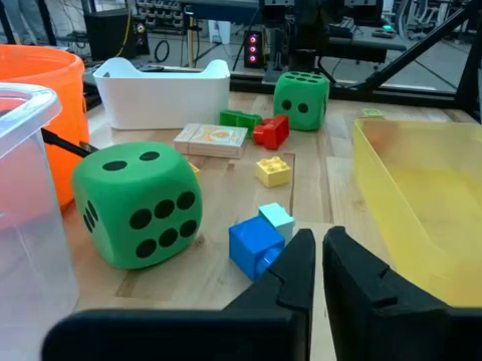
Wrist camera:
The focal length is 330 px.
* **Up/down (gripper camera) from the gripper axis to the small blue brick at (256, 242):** down
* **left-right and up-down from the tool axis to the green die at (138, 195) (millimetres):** left 118, then down 32
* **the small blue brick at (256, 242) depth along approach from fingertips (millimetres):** 133
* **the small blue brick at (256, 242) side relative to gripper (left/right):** left
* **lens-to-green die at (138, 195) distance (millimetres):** 233
